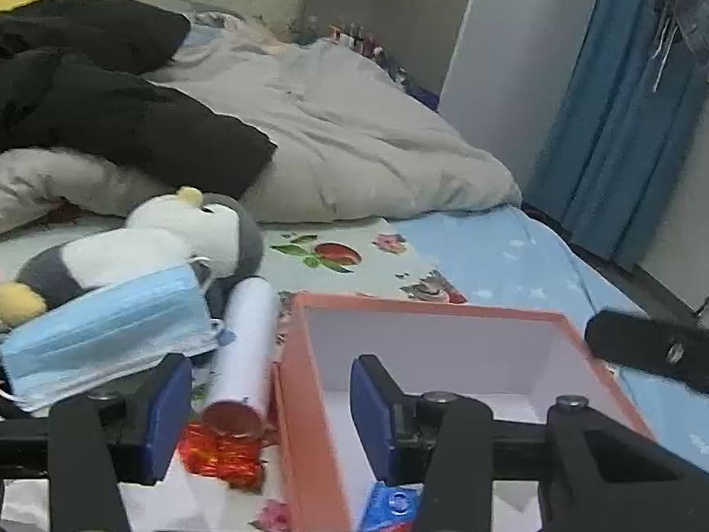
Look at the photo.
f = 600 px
If you faced the camera, which of your ears, left or right, would be nearer to the blue face mask?
Answer: right
For the slowest grab of the blue face mask, should the gripper parked at the left or right edge of the picture be used?
Answer: right
